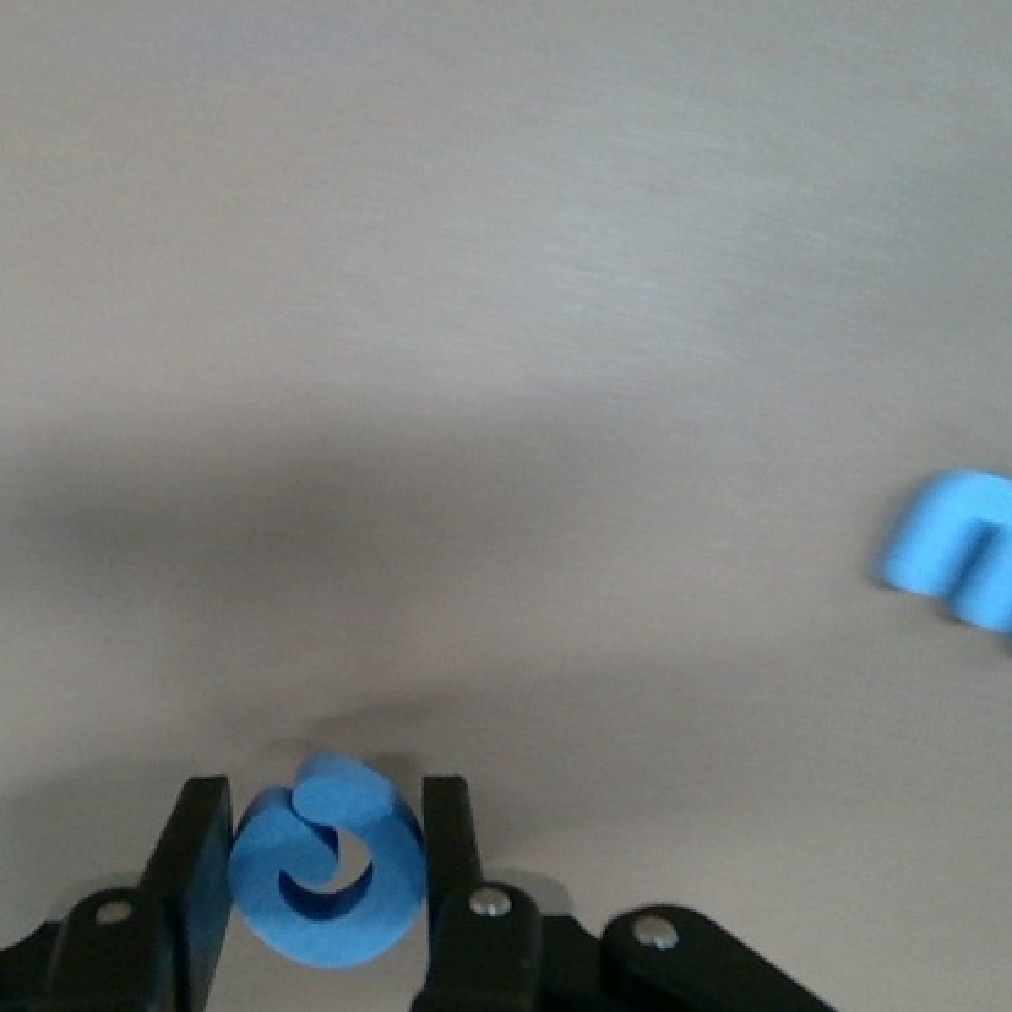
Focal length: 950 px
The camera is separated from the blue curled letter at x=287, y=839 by 14.9 cm.
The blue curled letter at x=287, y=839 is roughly 3.2 cm across.
